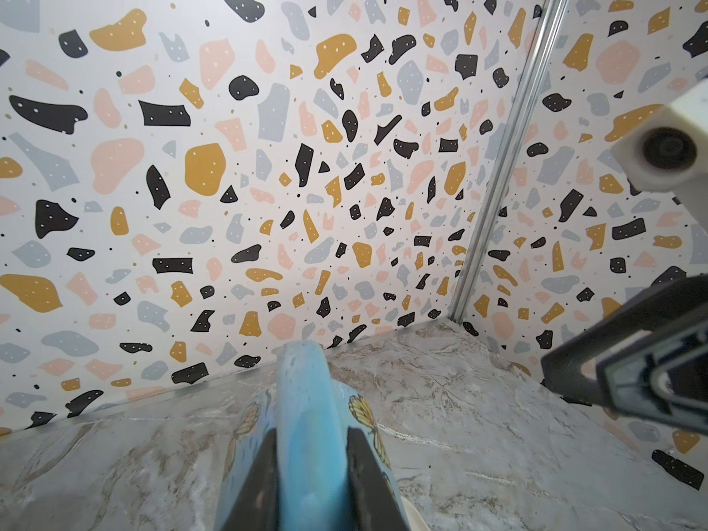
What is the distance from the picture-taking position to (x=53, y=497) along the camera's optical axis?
0.294 m

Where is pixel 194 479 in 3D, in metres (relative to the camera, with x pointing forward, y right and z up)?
(0.345, -0.201, -0.251)

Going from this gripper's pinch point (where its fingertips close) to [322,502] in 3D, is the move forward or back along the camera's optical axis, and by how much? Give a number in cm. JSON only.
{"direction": "back", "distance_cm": 2.6}

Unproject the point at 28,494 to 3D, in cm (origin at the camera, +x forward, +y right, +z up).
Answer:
(29.0, -37.3, -24.4)

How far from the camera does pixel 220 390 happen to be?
0.467 meters

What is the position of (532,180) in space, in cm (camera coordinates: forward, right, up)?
(70.0, 38.0, 17.1)

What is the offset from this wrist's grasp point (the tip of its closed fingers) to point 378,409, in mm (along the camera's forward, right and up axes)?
(406, 48, -173)

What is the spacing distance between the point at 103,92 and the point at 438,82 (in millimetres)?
514

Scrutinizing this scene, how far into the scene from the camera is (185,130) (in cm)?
36.0

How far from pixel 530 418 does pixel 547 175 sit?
1.495 feet

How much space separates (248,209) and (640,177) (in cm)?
41.3

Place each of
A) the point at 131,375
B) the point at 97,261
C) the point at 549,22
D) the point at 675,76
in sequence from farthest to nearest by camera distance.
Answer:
the point at 549,22
the point at 675,76
the point at 131,375
the point at 97,261

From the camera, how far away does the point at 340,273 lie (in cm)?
59.4

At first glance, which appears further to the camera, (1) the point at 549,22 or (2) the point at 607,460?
(1) the point at 549,22

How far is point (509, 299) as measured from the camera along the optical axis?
75.2 cm

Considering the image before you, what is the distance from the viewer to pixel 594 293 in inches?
24.76

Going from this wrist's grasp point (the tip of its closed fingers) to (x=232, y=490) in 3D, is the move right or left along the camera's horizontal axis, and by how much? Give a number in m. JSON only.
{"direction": "left", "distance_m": 0.025}

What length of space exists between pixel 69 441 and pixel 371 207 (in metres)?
0.568

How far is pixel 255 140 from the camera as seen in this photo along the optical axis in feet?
1.357

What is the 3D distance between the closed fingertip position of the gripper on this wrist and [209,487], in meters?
0.362

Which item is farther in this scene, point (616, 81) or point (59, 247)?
point (616, 81)

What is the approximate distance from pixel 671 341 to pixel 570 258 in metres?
0.630

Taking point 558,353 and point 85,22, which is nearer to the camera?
point 558,353

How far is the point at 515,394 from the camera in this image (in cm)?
59.5

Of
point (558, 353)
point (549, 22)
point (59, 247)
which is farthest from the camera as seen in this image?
point (549, 22)

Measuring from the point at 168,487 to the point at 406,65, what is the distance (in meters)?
0.667

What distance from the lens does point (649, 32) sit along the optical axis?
554 millimetres
